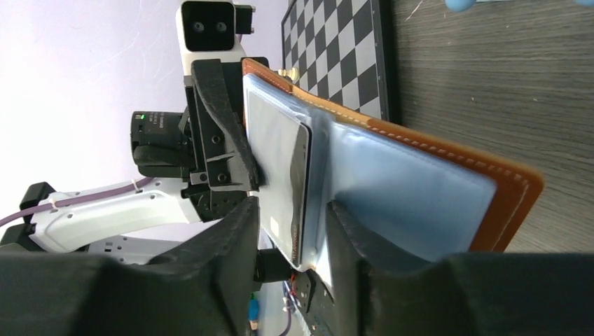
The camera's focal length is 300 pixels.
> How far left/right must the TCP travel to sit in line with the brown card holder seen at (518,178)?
Close to 2.4 in right.
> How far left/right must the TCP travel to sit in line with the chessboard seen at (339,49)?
Close to 2.1 in right.
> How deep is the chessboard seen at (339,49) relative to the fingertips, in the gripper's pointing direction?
10.7 in or so.
